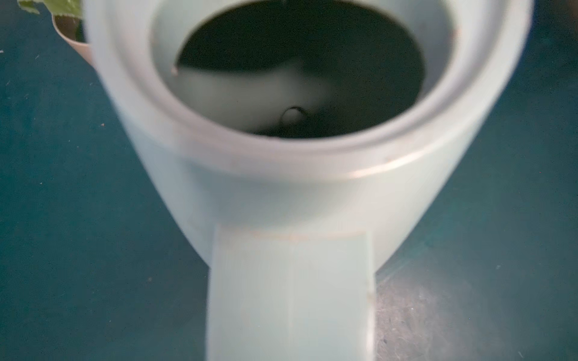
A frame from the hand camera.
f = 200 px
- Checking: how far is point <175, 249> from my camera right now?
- That's 20.3 cm.
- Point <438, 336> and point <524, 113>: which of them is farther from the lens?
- It's point <524, 113>.
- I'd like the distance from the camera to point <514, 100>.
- Depth: 24.0 cm.
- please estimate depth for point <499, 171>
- The depth is 22.1 cm.
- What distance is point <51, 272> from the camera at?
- I'd estimate 19.8 cm.
